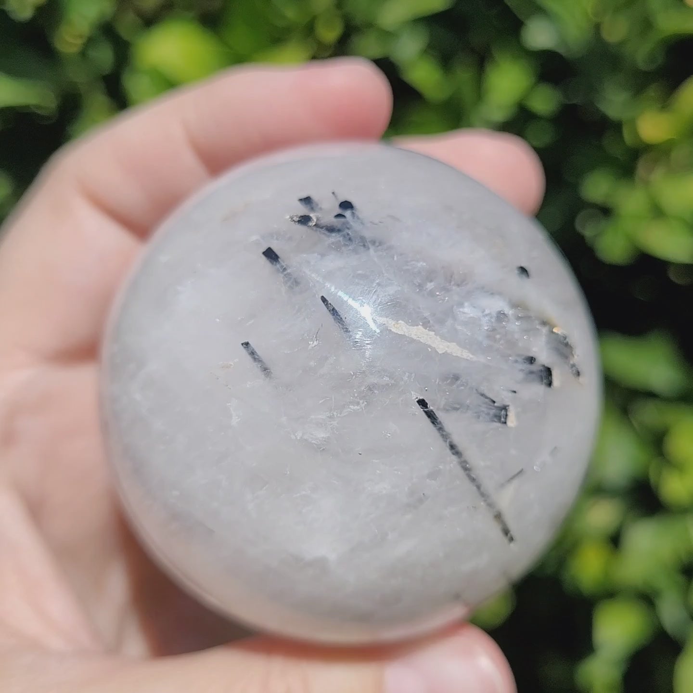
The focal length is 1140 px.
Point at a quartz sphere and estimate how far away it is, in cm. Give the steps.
Pixel: (347, 392)
Edge pixels: (219, 610), (472, 181)
Apparent size = √((472 - 219)² + (610 - 181)²) = 498 px
Actual size ≈ 6.7 cm
Depth = focal length · actual size / apparent size = 1140 · 6.7 / 498 = 15.3 cm
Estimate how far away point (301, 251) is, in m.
0.16
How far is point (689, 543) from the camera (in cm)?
18.8
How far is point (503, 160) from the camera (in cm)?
19.5
